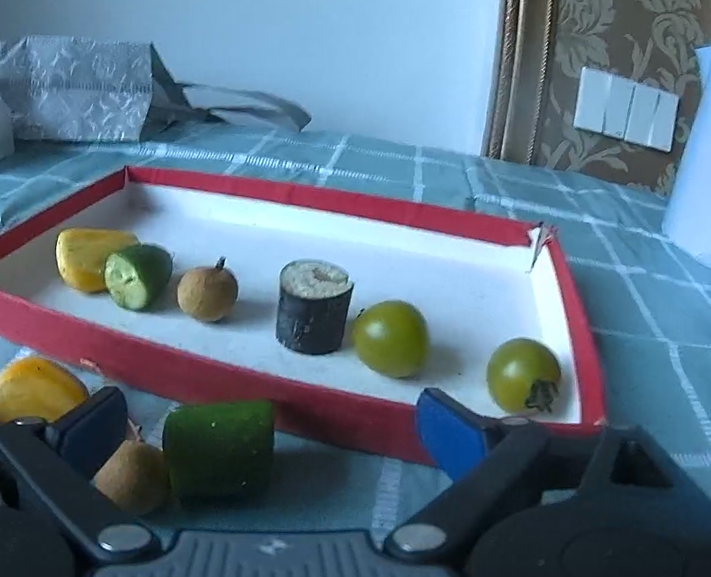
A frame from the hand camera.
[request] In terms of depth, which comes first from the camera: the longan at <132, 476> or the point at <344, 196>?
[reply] The longan at <132, 476>
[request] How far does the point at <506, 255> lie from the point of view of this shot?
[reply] 33.7 cm
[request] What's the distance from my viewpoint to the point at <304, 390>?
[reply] 17.6 cm
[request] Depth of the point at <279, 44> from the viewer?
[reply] 70.5 cm
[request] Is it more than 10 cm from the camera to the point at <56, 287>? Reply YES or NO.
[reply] YES
